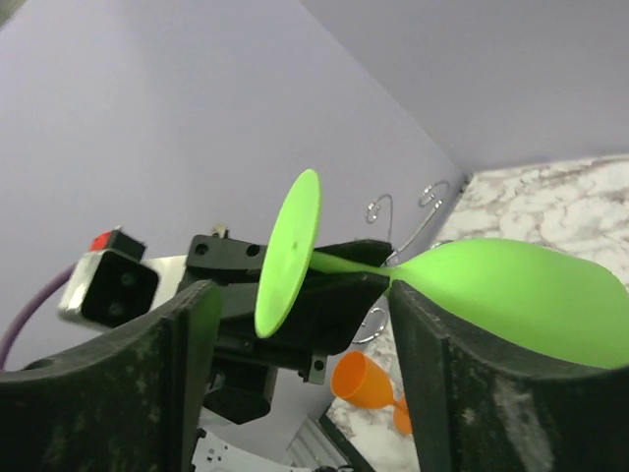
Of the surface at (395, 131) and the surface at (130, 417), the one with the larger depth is the surface at (395, 131).
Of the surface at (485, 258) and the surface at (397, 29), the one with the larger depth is the surface at (397, 29).
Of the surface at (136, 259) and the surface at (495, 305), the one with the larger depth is the surface at (136, 259).
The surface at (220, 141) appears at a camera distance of 778 mm.
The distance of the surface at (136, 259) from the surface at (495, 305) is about 202 mm.
